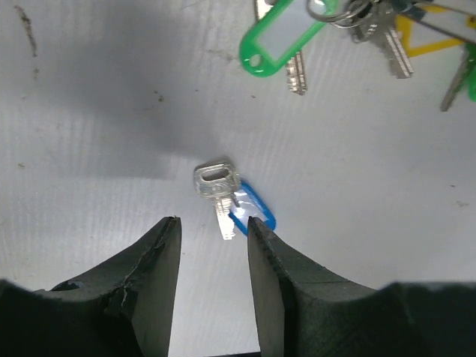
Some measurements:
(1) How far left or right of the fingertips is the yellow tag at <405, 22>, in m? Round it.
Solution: 0.09 to the right
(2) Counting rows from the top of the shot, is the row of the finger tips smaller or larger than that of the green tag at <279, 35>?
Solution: Larger
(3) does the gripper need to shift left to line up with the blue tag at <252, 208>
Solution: No
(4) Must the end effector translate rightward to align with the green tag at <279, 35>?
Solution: Yes
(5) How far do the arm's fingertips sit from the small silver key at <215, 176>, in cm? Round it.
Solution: 3
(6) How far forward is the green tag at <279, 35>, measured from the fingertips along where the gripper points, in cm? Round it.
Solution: 5
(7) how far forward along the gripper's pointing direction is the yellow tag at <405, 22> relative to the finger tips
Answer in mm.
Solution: 75
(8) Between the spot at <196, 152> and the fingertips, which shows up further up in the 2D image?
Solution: The spot at <196, 152>
